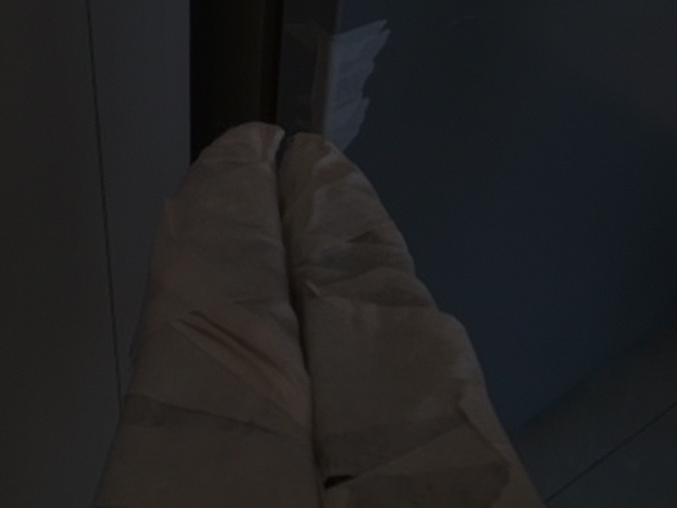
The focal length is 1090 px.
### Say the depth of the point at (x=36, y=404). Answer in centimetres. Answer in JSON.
{"value_cm": 76.9}

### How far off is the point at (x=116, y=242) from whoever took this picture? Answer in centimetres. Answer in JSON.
{"value_cm": 72.5}

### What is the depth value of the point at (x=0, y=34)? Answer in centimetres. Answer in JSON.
{"value_cm": 55.0}

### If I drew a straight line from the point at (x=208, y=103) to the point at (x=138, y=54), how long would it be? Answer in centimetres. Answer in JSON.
{"value_cm": 10.2}

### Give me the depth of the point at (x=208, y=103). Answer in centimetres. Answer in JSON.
{"value_cm": 73.0}

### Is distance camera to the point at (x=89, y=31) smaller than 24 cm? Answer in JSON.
{"value": false}

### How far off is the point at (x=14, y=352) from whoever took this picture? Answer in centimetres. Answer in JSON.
{"value_cm": 71.8}

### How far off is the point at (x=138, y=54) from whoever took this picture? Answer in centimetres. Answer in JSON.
{"value_cm": 63.3}

